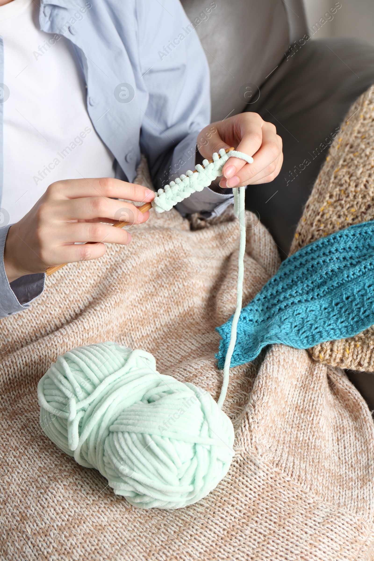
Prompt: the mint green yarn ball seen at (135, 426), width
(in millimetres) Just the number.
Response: 106

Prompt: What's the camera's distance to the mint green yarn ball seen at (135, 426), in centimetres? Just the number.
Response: 43.7

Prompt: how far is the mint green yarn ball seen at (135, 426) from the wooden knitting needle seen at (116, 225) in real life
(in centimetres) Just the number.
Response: 18.8

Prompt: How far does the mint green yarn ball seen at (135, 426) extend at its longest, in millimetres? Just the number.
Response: 185

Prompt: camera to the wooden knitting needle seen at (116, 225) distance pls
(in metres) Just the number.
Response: 0.484

